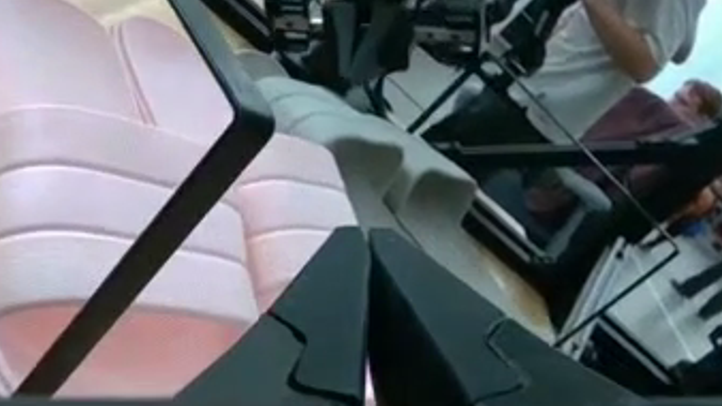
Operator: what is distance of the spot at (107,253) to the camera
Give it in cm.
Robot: Around 20cm
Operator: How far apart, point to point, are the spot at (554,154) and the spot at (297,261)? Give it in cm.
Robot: Around 54cm
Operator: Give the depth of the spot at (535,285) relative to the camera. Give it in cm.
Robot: Around 83cm
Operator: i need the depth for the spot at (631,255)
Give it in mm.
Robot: Around 794mm
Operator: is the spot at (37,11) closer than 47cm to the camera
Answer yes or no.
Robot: Yes
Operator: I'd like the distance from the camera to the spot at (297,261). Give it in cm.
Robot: Around 28cm
